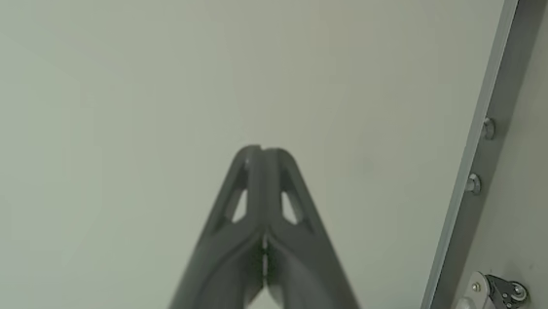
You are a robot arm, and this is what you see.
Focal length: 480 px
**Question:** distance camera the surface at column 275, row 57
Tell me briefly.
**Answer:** Depth: 0.661 metres.

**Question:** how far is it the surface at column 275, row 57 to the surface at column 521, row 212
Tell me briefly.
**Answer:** My estimate is 0.464 metres.

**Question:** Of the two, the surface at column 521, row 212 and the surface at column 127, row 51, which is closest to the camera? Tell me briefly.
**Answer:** Should be the surface at column 127, row 51.

